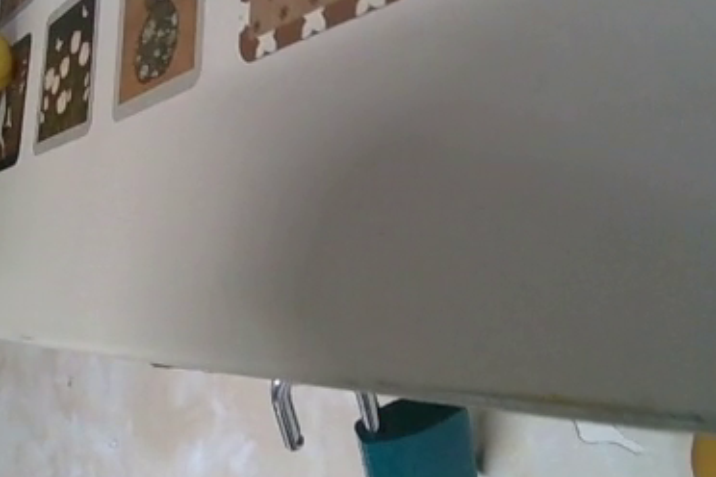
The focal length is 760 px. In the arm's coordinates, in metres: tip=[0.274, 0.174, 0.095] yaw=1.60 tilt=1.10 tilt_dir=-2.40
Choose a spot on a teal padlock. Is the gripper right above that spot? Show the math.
Teal padlock: pixel (416, 445)
Going straight down, the gripper lands at: (325, 426)
Gap right in the picture ≈ -0.043 m, ignoring height (the point only appears right of the landing spot because of the viewpoint)
Gap up in the picture ≈ -0.010 m
Picture right, in the arm's axes = (cos(yaw), sin(yaw)) = (cos(1.60), sin(1.60)) = (-0.029, 1.000)
Picture up, in the arm's axes = (-sin(yaw), cos(yaw)) = (-1.000, -0.029)
Move = gap right × picture right + gap up × picture up = -0.043 × (-0.029, 1.000) + (-0.010) × (-1.000, -0.029) = (0.011, -0.043) m
New position = tip + move = (0.274, 0.174) + (0.011, -0.043) = (0.285, 0.131) m
Distance to move = √(0.011² + (-0.043)²) = 0.044 m
Lined up (within 0.02 m)? 0.044 ≥ 0.02, so no
